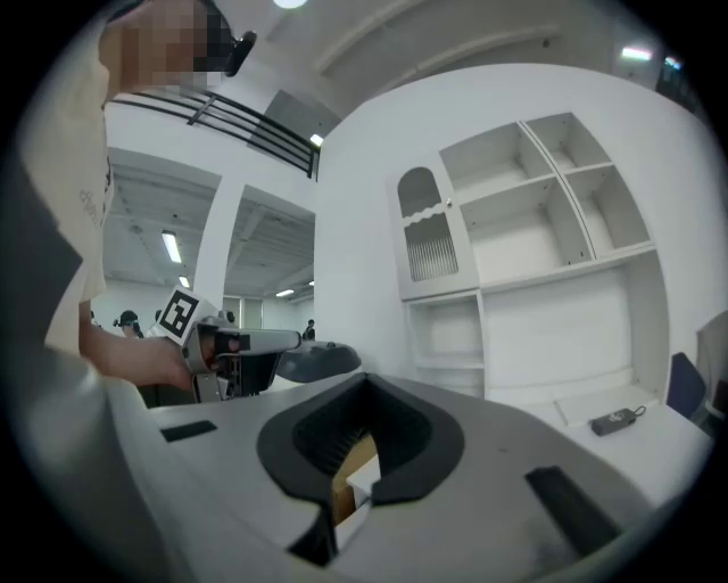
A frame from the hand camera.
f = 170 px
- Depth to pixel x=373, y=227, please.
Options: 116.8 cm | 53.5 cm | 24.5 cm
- 116.8 cm
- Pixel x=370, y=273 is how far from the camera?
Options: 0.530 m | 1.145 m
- 1.145 m
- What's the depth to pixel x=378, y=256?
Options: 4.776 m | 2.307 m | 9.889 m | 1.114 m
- 1.114 m
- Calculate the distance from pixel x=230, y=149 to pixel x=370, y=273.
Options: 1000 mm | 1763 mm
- 1763 mm
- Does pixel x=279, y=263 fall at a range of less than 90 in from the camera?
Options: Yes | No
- No
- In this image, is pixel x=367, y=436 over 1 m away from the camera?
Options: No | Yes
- No
